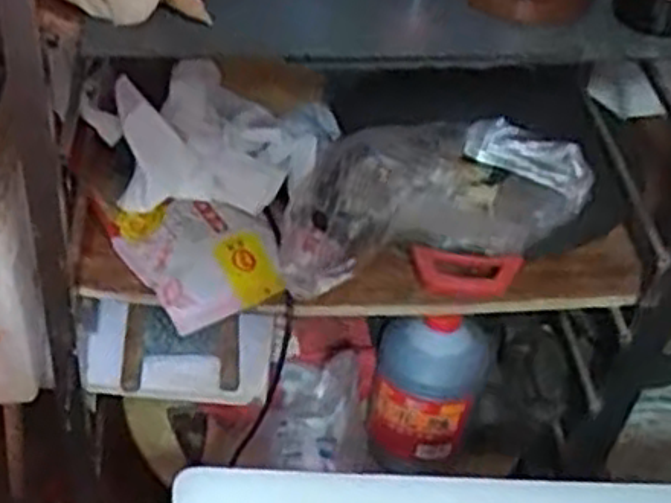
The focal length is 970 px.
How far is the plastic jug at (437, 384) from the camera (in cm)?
123.3
